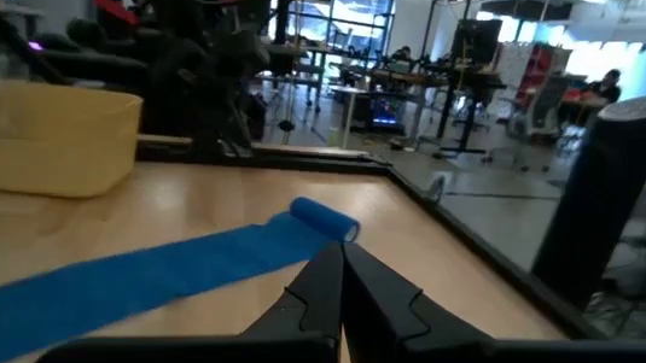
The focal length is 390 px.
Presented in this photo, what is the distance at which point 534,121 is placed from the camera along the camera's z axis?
4.37 meters

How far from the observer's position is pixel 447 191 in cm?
334.9

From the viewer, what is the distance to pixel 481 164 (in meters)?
4.39

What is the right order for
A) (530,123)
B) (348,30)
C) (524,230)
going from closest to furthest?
(524,230)
(530,123)
(348,30)

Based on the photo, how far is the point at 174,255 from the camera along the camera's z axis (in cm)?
41.8

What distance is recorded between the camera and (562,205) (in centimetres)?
94.4

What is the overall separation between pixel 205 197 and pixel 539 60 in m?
4.83

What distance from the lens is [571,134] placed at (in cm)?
463.6

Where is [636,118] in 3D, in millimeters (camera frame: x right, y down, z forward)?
(627, -125, 812)

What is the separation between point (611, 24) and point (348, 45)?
2955mm

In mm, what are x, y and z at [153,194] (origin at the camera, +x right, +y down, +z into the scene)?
(-247, 20, 557)

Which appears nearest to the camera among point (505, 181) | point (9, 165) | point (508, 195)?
point (9, 165)

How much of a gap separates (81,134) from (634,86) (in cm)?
544.9

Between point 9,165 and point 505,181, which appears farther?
point 505,181

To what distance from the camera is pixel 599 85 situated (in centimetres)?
452.2

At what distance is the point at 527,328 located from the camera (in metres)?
0.40

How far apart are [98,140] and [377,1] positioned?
16.588 ft

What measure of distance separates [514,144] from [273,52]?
4361mm

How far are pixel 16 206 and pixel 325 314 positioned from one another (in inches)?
21.64

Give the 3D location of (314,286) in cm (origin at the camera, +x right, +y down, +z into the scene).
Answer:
(-0.2, 2.0, 7.5)

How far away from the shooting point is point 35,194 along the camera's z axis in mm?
498

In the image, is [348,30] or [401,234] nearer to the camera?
[401,234]

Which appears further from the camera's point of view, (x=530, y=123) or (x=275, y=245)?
(x=530, y=123)
